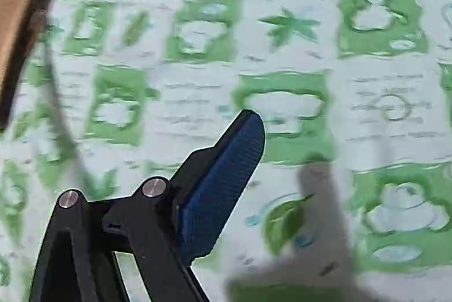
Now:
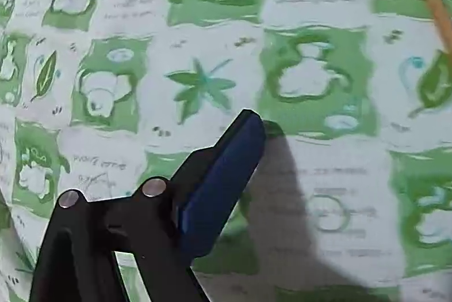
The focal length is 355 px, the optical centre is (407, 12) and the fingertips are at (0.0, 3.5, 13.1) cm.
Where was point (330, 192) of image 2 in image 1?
[395, 92]
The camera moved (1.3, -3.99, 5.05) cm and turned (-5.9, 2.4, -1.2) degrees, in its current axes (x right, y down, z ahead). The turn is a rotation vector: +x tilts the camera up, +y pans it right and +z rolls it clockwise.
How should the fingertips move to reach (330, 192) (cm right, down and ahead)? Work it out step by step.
Same point in image 1: (395, 92)
Lens distortion: too large to triangulate
Depth ≈ 10.3 cm
Right of the camera ≈ -2.5 cm
Down from the camera ≈ 5.8 cm
From the fingertips = (right, down, depth) − fingertips = (-2.5, 5.8, 10.3) − (0.0, 3.5, 13.1) = (-2.5, 2.3, -2.8) cm
Between the fingers? maybe
